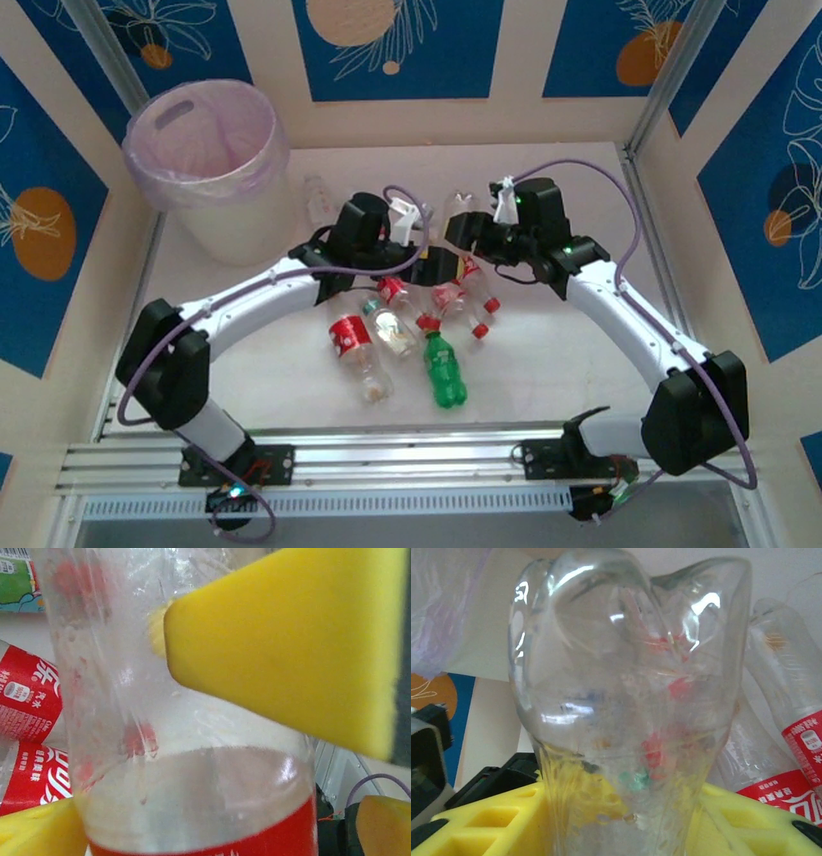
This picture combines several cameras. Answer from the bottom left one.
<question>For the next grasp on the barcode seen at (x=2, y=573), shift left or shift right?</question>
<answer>left</answer>
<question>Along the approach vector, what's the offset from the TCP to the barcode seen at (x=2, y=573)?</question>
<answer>around 6.4 inches</answer>
